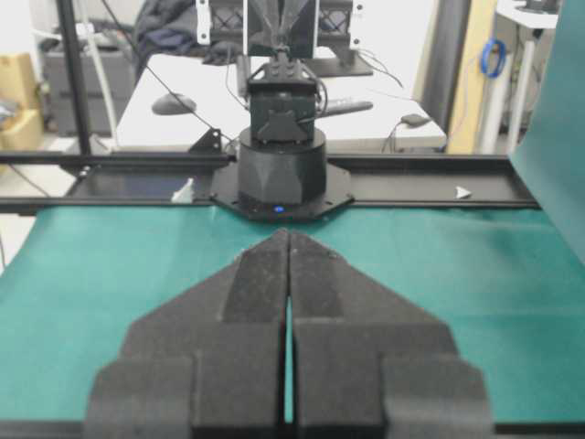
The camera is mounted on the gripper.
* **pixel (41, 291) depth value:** 25.0 inches
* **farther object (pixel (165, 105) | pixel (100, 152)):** pixel (165, 105)
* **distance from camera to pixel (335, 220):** 30.7 inches
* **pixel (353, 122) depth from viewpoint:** 46.6 inches
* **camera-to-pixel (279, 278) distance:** 4.7 inches
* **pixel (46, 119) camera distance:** 127.9 inches
